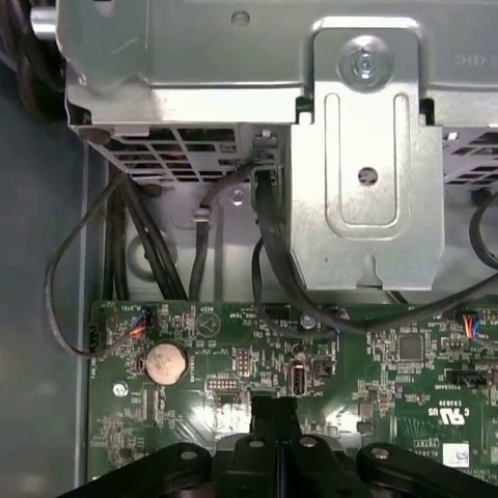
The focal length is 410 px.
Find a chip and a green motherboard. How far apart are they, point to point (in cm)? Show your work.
Chip: pixel (410, 344), depth ≈ 20.7 cm
Green motherboard: pixel (417, 388), depth ≈ 20.5 cm
Gap in the image plane ≈ 2.2 cm
Depth gap = 20.7 - 20.5 = 0.2 cm
Total distance = sqrt(gap in the image plane^2 + depth gap^2) = sqrt(2.2^2 + 0.2^2) = 2.2 cm
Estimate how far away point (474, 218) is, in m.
0.199
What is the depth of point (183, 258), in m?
0.226
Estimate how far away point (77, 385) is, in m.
0.200
